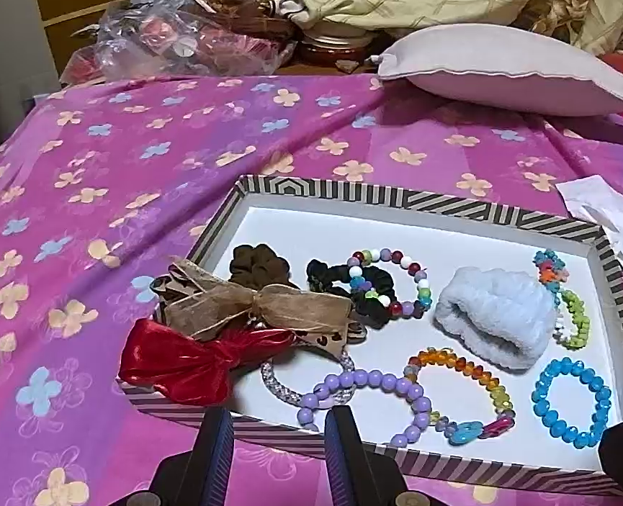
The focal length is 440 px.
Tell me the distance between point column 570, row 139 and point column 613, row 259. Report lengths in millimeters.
279mm
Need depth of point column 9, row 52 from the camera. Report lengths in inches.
46.6in
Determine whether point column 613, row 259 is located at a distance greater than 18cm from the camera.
yes
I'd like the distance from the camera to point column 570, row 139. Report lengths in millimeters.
508mm
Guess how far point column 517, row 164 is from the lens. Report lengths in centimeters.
47.9cm
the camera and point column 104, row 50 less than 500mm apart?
no
